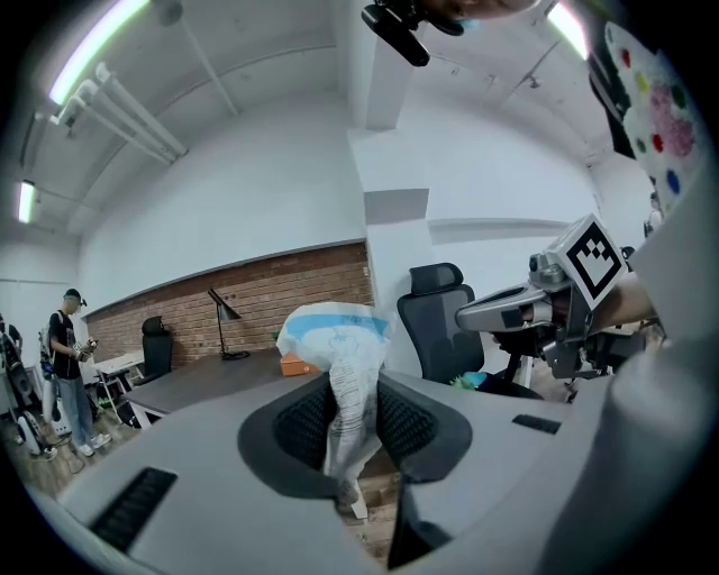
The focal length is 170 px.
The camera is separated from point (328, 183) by 1094 millimetres.
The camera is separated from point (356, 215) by 1102 millimetres.
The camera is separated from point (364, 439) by 95 millimetres.
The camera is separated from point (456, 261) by 1261 millimetres.
